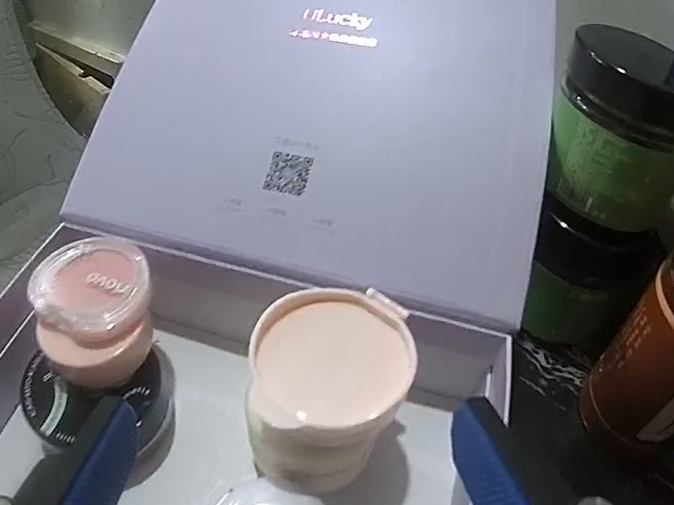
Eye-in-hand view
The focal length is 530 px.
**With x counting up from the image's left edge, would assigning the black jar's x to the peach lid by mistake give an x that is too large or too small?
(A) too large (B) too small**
B

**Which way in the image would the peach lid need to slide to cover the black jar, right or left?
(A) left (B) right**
A

